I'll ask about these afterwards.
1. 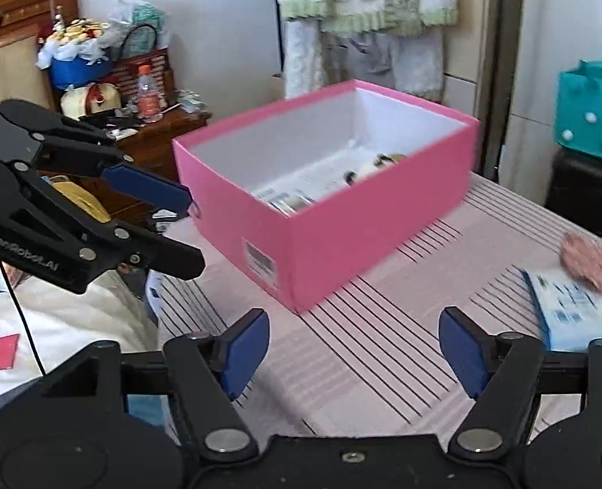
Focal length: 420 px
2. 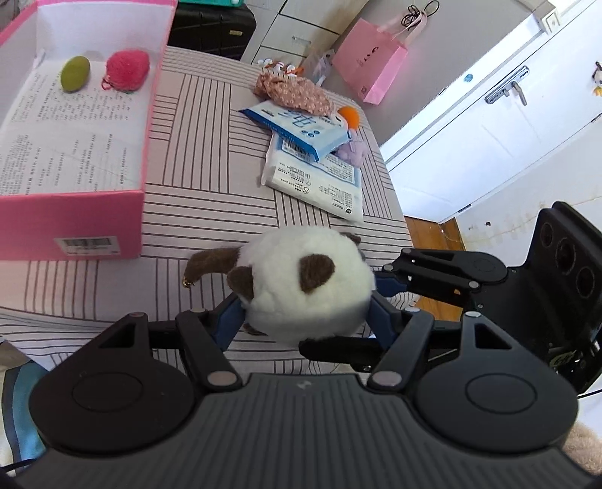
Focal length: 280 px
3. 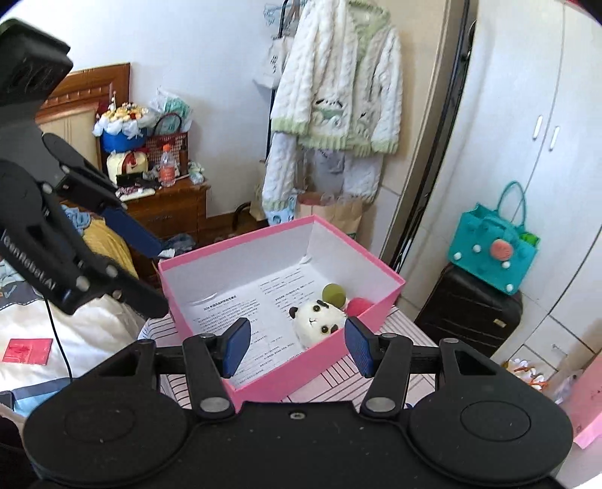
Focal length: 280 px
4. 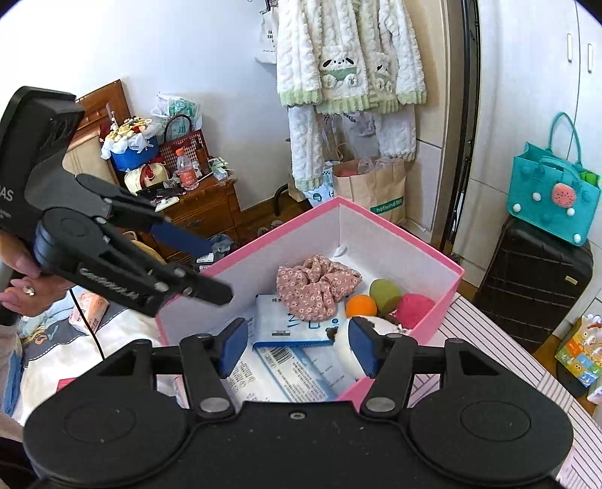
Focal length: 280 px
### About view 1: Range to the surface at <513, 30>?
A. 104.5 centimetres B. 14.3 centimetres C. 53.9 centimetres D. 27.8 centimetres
A.

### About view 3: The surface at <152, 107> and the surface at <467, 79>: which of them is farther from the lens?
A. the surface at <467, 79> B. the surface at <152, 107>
B.

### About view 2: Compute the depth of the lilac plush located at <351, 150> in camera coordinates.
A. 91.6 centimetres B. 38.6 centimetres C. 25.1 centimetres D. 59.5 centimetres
B.

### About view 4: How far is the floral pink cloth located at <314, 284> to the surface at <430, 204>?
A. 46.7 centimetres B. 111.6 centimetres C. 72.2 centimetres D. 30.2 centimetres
B.

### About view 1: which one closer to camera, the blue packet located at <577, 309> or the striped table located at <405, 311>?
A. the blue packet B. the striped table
A.

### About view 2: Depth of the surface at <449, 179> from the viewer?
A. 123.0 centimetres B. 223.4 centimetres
A.

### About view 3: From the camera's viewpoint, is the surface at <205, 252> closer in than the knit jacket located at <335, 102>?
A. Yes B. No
A.

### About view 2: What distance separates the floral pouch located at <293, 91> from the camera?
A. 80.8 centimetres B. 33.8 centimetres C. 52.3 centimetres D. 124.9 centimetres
B.

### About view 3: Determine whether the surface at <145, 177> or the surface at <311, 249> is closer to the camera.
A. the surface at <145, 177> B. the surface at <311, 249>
B.

